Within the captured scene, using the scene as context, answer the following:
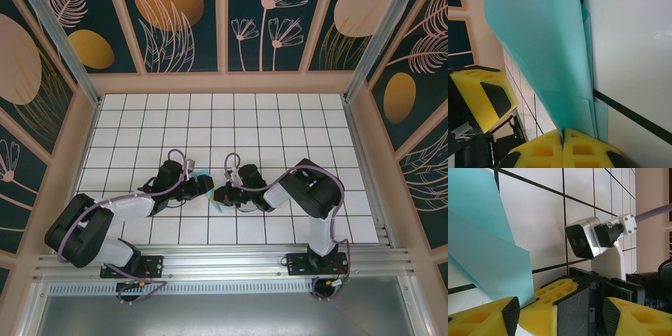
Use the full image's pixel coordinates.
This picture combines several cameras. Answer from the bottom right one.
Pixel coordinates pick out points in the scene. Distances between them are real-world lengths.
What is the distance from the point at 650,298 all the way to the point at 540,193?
17.6 cm

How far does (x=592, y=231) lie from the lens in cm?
13.8

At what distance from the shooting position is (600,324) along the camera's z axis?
0.140 meters

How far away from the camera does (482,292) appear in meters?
0.114

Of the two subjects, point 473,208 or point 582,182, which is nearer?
point 473,208

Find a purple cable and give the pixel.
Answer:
(654,211)

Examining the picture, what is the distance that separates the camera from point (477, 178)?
111mm

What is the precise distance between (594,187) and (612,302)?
0.255m

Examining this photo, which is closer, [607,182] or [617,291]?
[617,291]

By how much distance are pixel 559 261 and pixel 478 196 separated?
0.119m

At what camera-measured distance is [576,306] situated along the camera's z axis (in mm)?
123

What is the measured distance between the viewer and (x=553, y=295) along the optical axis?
0.134 metres

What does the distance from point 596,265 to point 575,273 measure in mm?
31

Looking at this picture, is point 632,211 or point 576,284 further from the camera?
point 632,211

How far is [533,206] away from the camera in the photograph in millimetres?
156

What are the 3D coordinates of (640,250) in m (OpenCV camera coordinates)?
(0.368, -0.013, 0.624)

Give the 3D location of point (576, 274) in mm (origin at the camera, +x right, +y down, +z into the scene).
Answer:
(23, 29, 186)

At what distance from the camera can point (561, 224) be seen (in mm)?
195
